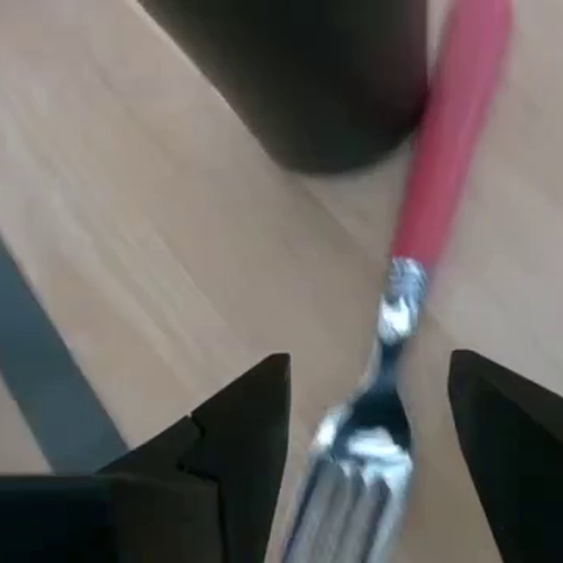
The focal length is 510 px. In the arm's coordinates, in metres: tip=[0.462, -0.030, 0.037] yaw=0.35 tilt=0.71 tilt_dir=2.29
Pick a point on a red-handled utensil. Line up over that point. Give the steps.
Red-handled utensil: pixel (351, 507)
Going straight down, the gripper lands at: (393, 386)
Offset right in the image ≈ -0.012 m
Offset up in the image ≈ -0.031 m
Image right, in the arm's axes = (cos(yaw), sin(yaw)) = (cos(0.35), sin(0.35)) = (0.939, 0.343)
Image up, in the arm's axes = (-sin(yaw), cos(yaw)) = (-0.343, 0.939)
Move = offset right * image right + offset up * image up = -0.012 * (0.939, 0.343) + (-0.031) * (-0.343, 0.939) = (-0.001, -0.033) m
New position = tip + move = (0.462, -0.030) + (-0.001, -0.033) = (0.461, -0.063) m
Distance to move = sqrt((-0.001)^2 + (-0.033)^2) = 0.033 m
Lined up already (within 0.02 m)? 0.033 >= 0.02, so no
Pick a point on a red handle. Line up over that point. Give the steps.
Red handle: pixel (468, 64)
Going straight down, the gripper lands at: (393, 386)
Offset right in the image ≈ 0.028 m
Offset up in the image ≈ 0.094 m
Image right, in the arm's axes = (cos(yaw), sin(yaw)) = (cos(0.35), sin(0.35)) = (0.939, 0.343)
Image up, in the arm's axes = (-sin(yaw), cos(yaw)) = (-0.343, 0.939)
Move = offset right * image right + offset up * image up = 0.028 * (0.939, 0.343) + 0.094 * (-0.343, 0.939) = (-0.006, 0.098) m
New position = tip + move = (0.462, -0.030) + (-0.006, 0.098) = (0.456, 0.068) m
Distance to move = sqrt((-0.006)^2 + 0.098^2) = 0.098 m
Lined up already (within 0.02 m)? 0.098 >= 0.02, so no
